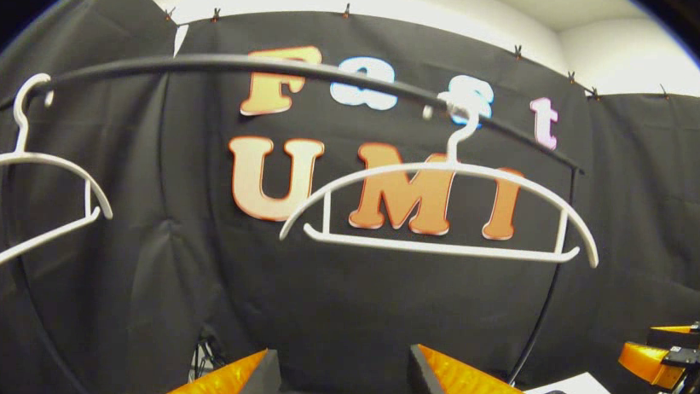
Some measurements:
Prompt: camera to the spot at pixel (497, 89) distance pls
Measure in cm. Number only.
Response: 91.8

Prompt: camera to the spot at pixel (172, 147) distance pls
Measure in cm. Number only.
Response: 89.8

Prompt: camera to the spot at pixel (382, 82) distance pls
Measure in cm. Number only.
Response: 23.2

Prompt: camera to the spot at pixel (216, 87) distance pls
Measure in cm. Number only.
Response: 90.5

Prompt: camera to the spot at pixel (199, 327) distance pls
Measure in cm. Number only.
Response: 96.4

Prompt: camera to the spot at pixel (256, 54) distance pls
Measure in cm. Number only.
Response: 90.3

